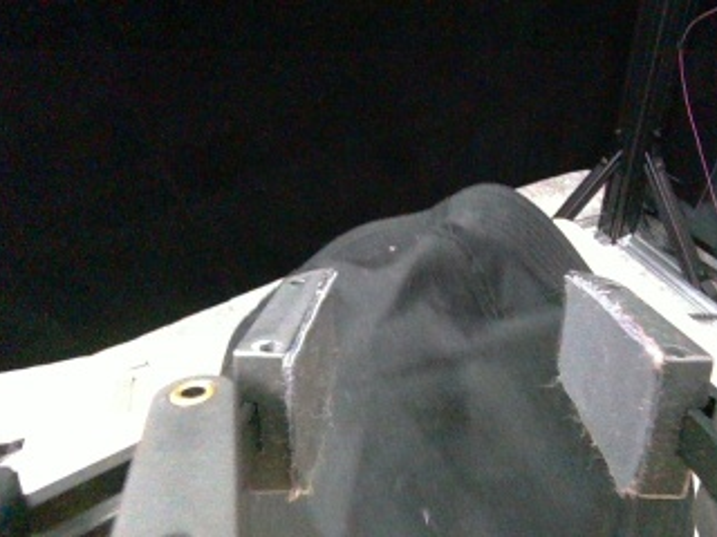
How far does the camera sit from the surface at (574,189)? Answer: 143.2 centimeters.
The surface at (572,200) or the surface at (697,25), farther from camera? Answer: The surface at (572,200).
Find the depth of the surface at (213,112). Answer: 97.8 centimeters.
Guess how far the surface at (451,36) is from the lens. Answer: 103.3 centimeters.
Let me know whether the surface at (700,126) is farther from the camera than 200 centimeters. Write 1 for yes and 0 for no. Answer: 0
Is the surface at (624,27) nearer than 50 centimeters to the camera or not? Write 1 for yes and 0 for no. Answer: 0
